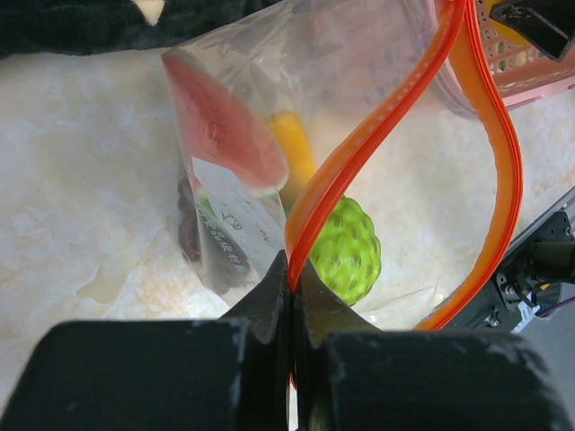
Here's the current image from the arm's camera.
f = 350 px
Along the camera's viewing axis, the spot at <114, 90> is 30.2 cm out.
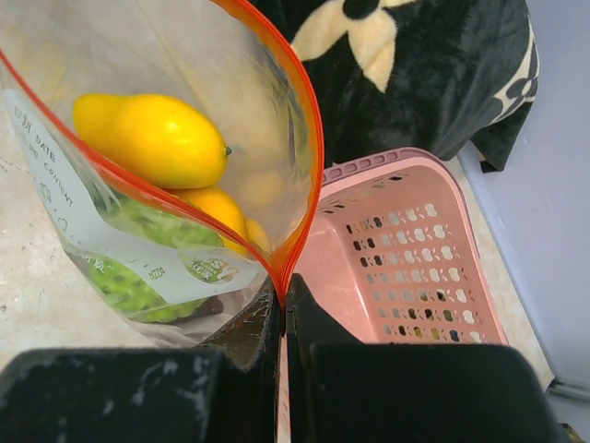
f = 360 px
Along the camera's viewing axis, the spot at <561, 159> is 52.3 cm out.
